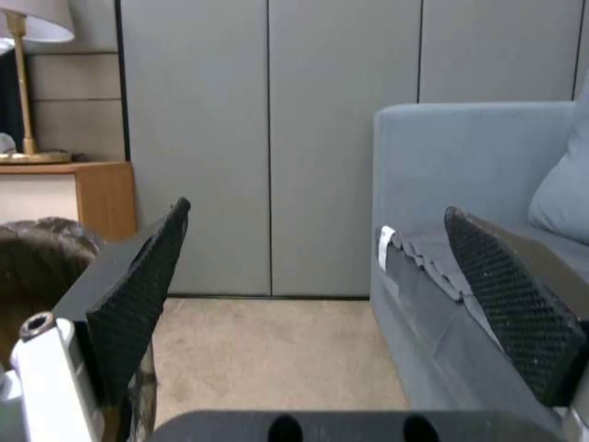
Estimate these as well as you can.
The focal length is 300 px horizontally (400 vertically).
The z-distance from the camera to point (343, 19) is 108 cm.
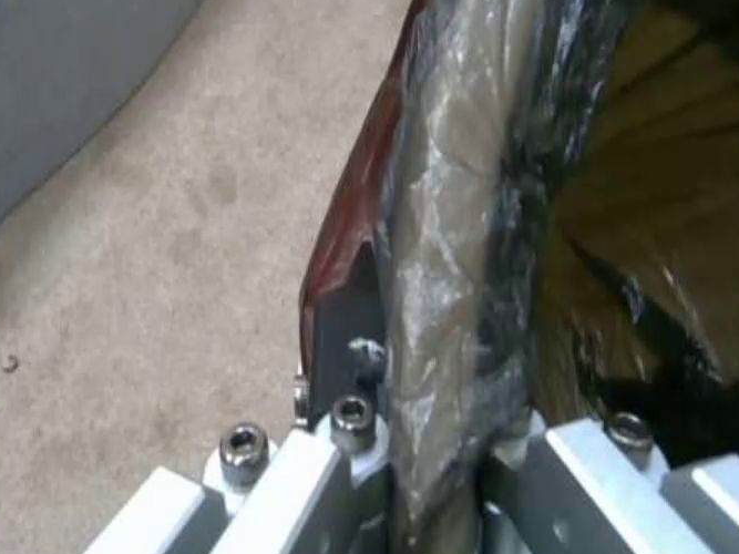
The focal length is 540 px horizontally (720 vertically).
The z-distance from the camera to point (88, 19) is 62 cm.
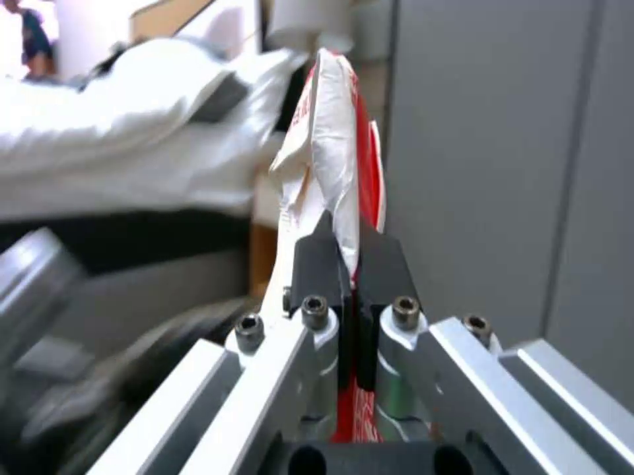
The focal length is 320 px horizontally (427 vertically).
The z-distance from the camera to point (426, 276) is 115 cm.
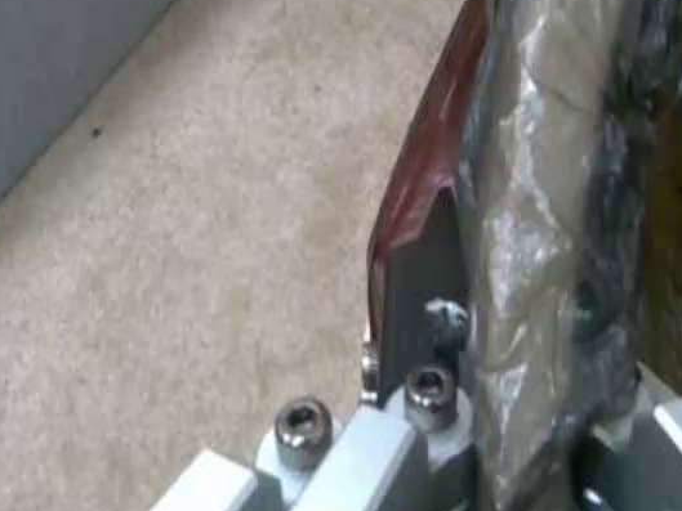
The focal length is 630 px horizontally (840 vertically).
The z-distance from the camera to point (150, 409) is 51 cm.
